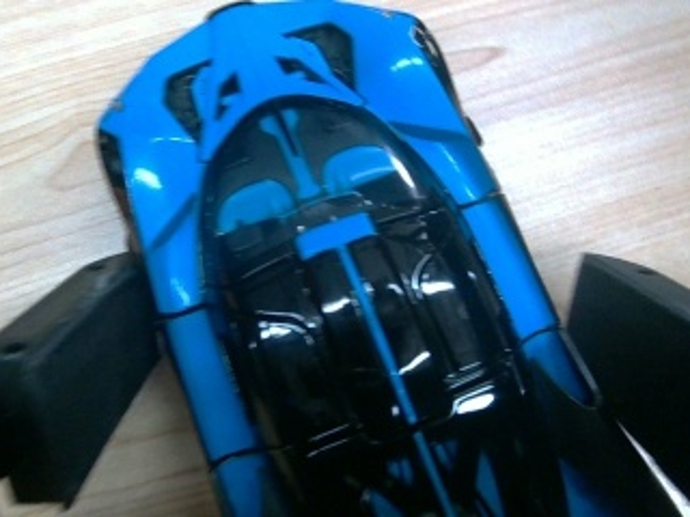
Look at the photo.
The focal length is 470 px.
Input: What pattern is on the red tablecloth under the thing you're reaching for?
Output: There's no red tablecloth, just a light wood-grain surface.
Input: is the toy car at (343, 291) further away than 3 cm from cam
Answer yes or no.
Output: yes
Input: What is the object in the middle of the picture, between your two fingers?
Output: It's a blue and black toy sports car.
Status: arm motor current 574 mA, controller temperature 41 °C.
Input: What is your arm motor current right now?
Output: 574 mA
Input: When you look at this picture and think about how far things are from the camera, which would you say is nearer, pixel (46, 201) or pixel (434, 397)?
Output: pixel (434, 397)
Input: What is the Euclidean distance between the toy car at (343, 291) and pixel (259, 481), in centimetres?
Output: 3.2 cm
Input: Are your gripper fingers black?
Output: Yes, both of your gripper fingers are black.
